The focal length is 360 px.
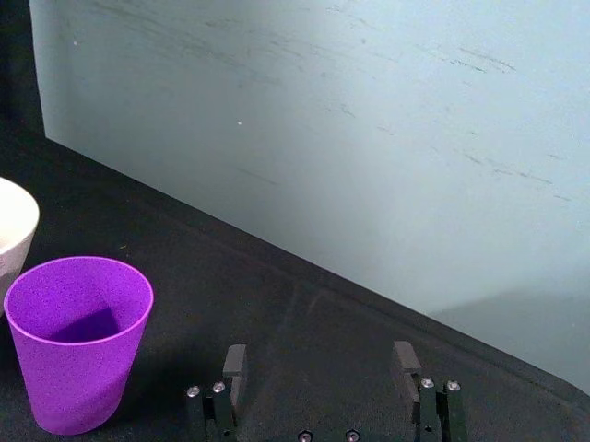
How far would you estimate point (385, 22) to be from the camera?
58.2cm

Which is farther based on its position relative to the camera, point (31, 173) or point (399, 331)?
point (31, 173)

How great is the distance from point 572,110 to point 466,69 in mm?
169

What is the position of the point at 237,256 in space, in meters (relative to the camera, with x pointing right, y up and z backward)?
(-0.061, -0.038, -0.393)

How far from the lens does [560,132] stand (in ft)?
1.843

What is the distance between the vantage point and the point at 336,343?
33.5 centimetres

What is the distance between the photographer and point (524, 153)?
588 mm

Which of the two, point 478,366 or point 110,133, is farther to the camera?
point 110,133

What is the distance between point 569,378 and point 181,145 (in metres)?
0.920

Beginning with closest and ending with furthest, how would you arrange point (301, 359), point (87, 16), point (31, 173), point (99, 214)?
1. point (301, 359)
2. point (99, 214)
3. point (31, 173)
4. point (87, 16)

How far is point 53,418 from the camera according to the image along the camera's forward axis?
19.1cm

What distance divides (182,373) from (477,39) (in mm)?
606

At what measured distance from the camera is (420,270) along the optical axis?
72.0cm

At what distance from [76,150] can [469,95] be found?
2.847 feet

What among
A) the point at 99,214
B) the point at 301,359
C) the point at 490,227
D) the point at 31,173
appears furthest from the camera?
the point at 490,227

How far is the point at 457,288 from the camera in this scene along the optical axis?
710 millimetres

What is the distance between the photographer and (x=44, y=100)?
0.855 meters

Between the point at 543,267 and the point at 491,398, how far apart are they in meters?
0.412

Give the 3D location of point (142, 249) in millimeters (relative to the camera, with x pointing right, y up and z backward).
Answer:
(-152, -28, -362)

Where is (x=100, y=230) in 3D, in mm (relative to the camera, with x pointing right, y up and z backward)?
(-196, -9, -366)

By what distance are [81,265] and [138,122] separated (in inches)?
26.75

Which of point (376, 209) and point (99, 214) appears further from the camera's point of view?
point (376, 209)

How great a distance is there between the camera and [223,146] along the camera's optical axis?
0.754 meters
